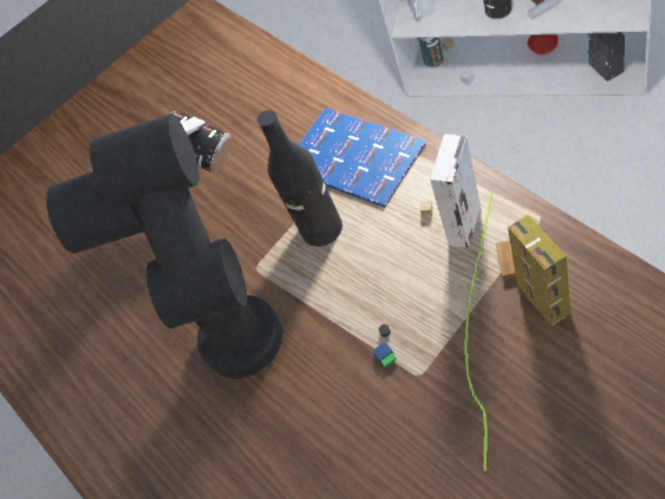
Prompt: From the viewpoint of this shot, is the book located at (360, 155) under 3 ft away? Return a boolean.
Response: false

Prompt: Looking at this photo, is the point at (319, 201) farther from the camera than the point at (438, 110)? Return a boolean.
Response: false

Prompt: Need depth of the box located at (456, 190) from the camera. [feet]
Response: 4.2

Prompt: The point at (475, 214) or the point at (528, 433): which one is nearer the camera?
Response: point at (528, 433)

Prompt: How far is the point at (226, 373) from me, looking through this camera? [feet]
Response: 4.5

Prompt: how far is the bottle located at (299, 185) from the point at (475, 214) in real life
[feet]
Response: 1.0

